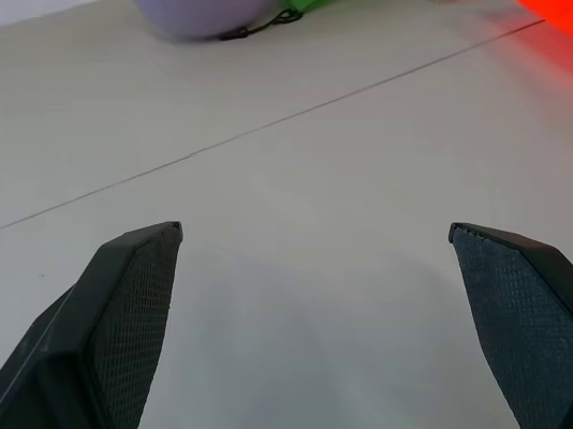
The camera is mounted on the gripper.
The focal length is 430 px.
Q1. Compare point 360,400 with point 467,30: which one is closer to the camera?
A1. point 360,400

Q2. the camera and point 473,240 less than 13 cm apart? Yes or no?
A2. yes

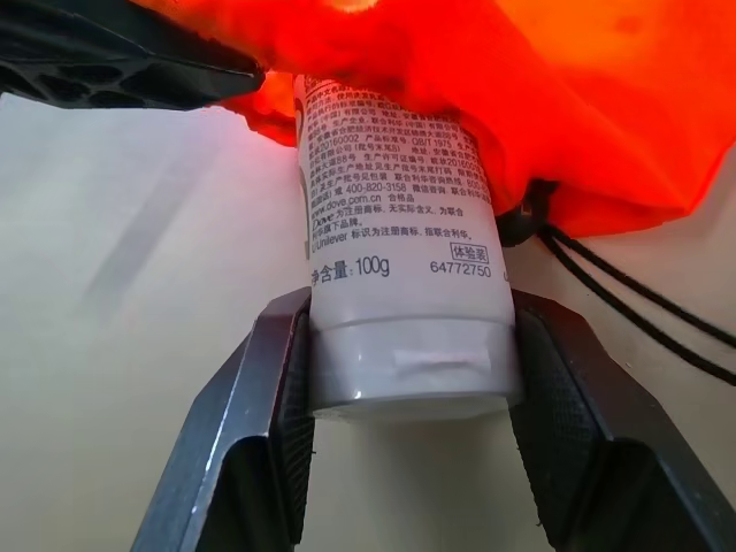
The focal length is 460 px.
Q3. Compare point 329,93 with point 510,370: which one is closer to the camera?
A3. point 510,370

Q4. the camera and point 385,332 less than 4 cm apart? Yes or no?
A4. no

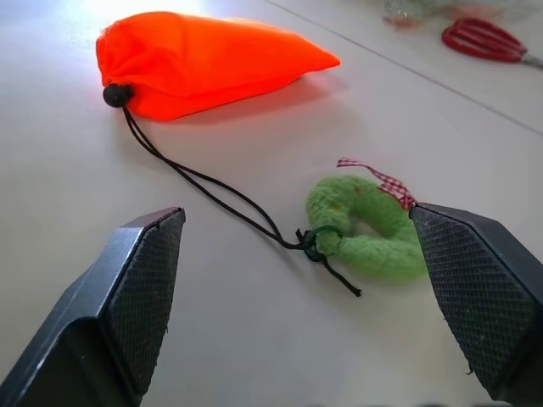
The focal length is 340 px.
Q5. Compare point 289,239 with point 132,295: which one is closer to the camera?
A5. point 132,295

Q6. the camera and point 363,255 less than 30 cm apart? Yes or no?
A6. yes

